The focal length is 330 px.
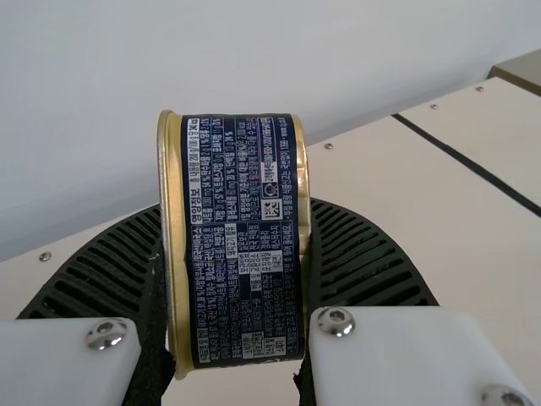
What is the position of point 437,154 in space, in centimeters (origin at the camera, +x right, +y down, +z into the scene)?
(26.5, -6.9, 52.1)

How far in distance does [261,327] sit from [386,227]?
361 mm

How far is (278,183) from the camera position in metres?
0.10

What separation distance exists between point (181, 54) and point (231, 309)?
0.37 meters

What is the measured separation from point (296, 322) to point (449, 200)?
43.0 cm

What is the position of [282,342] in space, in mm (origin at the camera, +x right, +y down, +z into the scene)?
(4, 47, 107)

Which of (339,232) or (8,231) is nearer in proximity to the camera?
(339,232)

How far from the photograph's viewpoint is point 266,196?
104 mm

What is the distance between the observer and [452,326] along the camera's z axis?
0.07 metres

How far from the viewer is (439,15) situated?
20.68 inches

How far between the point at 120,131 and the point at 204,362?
1.281 ft

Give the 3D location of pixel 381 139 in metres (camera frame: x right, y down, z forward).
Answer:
(0.184, -0.095, 0.544)

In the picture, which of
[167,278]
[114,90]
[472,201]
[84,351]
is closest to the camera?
[84,351]

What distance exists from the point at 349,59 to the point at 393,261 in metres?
0.49

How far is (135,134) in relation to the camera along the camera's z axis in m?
0.44

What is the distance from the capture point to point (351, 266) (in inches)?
3.64

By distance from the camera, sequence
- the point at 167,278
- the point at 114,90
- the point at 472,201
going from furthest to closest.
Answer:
the point at 472,201 > the point at 114,90 > the point at 167,278

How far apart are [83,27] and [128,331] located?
373 mm

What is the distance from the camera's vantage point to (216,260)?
0.335 ft

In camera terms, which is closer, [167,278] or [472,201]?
[167,278]

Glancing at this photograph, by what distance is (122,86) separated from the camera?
1.281 ft

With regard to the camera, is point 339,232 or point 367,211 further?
point 367,211

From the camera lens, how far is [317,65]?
495mm
